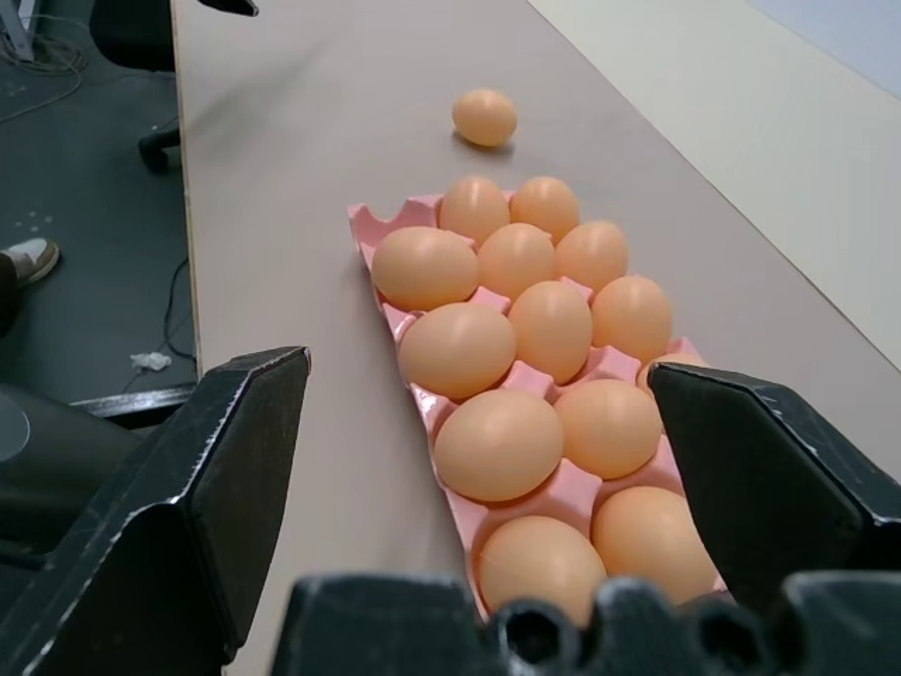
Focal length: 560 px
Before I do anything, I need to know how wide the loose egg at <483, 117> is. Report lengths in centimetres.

4.7

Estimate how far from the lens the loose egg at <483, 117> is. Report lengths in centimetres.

38.8

